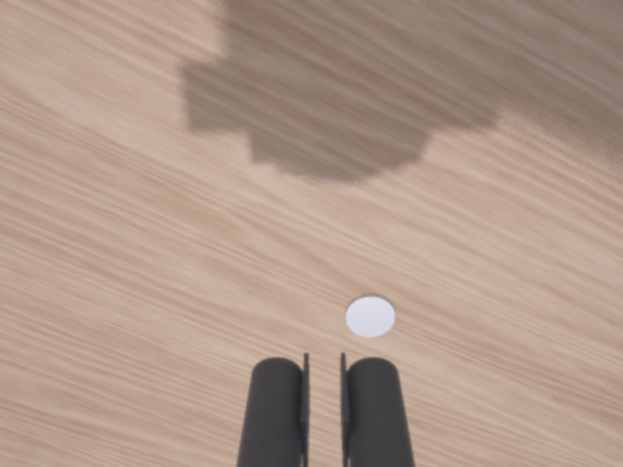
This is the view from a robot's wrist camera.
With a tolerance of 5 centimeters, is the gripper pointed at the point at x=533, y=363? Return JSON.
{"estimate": false}

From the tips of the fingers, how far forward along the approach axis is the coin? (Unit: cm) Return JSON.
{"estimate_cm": 9.5}

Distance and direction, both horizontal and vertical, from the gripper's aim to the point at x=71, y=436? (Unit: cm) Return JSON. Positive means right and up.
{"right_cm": -12.3, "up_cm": -13.1}

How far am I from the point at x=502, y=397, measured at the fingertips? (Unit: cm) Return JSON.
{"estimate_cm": 16.1}

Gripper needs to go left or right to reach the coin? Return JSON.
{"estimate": "right"}

